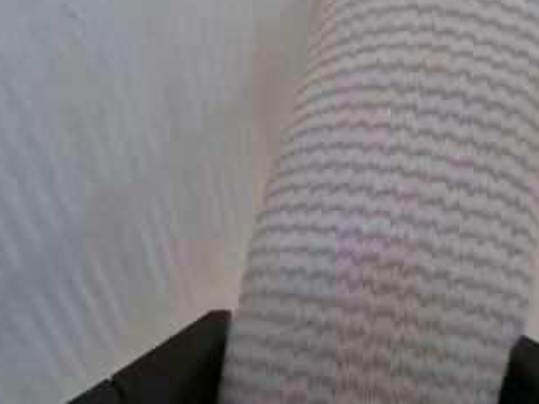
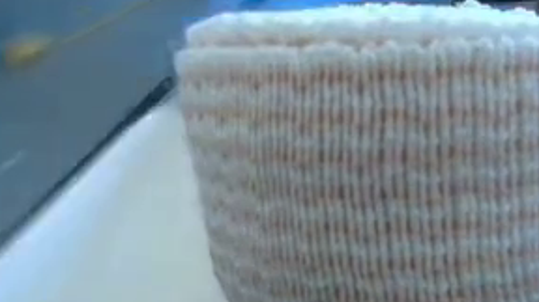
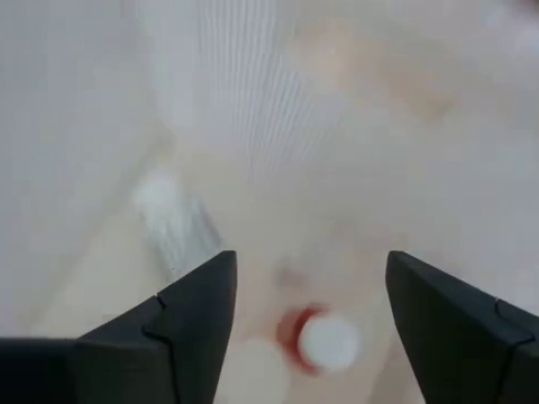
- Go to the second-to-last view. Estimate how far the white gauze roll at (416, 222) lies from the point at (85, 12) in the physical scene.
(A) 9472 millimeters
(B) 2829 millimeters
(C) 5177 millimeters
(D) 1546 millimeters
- (B) 2829 millimeters
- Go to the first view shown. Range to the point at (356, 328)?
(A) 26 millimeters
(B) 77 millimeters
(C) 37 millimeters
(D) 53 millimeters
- (B) 77 millimeters
